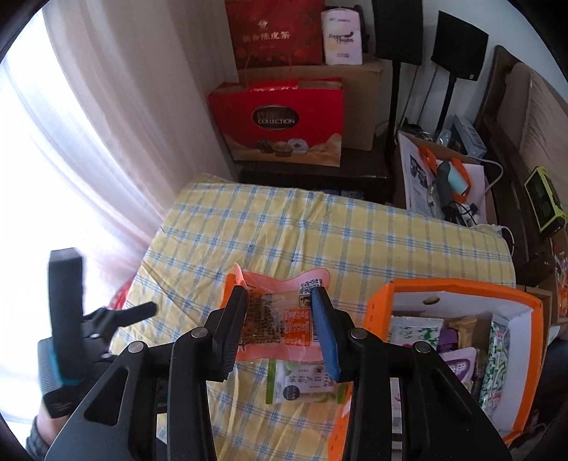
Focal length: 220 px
Given the spot at (146, 103) and the spot at (292, 111), return the one closer to the camera.

the spot at (146, 103)

I need to know: is the spot at (302, 211) nearer the camera than the spot at (384, 307) is?

no

Does the camera see the spot at (412, 341) at a greater distance than the spot at (339, 272)?

no

How far away from the viewer does the spot at (331, 143) sit?

50.9 cm

How long would a straight line from the spot at (302, 211) to the spot at (146, 103) be?

31.4 cm

Please compute the straight-line distance between the spot at (384, 307) and the spot at (331, 143).

46.3 cm

Based on this photo, what's the distance between the spot at (339, 272) and the spot at (412, 341)?

11.8 cm

